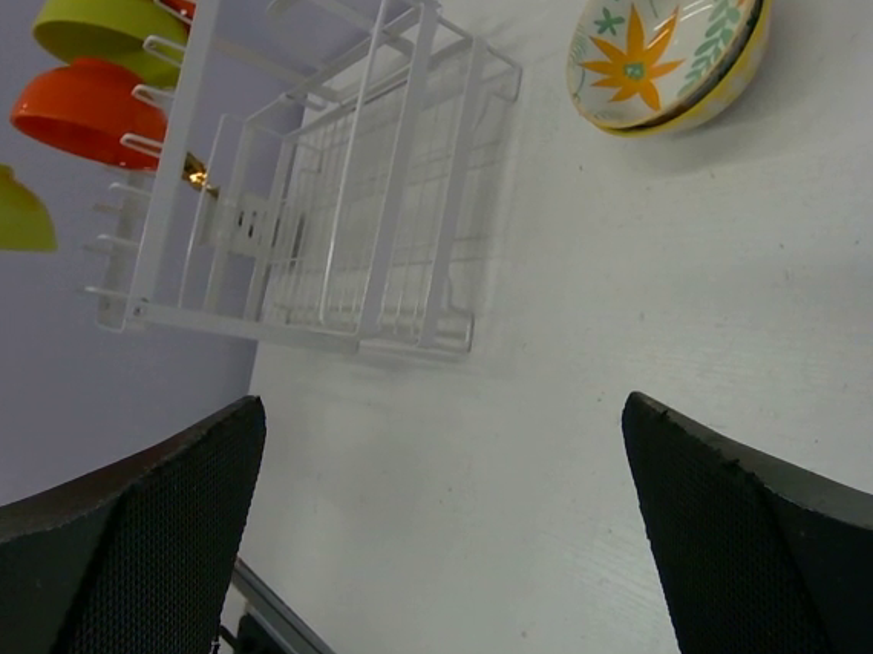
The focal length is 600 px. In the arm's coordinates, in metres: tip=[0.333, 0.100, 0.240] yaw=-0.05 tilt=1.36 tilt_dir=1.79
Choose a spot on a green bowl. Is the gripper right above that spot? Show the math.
Green bowl: at (98, 17)
Where the gripper would land: (824, 460)
Error right in the picture: about -0.282 m
Error up in the picture: about 0.303 m
Picture right, in the arm's axes = (cos(yaw), sin(yaw)) = (cos(-0.05), sin(-0.05)) = (0.999, -0.050)
Picture up, in the arm's axes = (-sin(yaw), cos(yaw)) = (0.050, 0.999)
Move = error right * picture right + error up * picture up = -0.282 * (0.999, -0.050) + 0.303 * (0.050, 0.999) = (-0.267, 0.317) m
New position = tip + move = (0.333, 0.100) + (-0.267, 0.317) = (0.066, 0.417) m
Length of the move = sqrt((-0.267)^2 + 0.317^2) = 0.414 m
Lined up (within 0.02 m)? 0.414 >= 0.02, so no
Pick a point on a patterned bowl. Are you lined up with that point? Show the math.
Patterned bowl: at (738, 75)
Where the gripper would land: (824, 460)
Error right in the picture: about 0.017 m (as if seen from straight overhead; perspective puts the point's pixel left of the landing spot)
Error up in the picture: about 0.186 m
Picture right, in the arm's axes = (cos(yaw), sin(yaw)) = (cos(-0.05), sin(-0.05)) = (0.999, -0.050)
Picture up, in the arm's axes = (-sin(yaw), cos(yaw)) = (0.050, 0.999)
Move = error right * picture right + error up * picture up = 0.017 * (0.999, -0.050) + 0.186 * (0.050, 0.999) = (0.026, 0.185) m
New position = tip + move = (0.333, 0.100) + (0.026, 0.185) = (0.359, 0.285) m
Length of the move = sqrt(0.026^2 + 0.185^2) = 0.187 m
Lined up (within 0.02 m)? 0.187 >= 0.02, so no
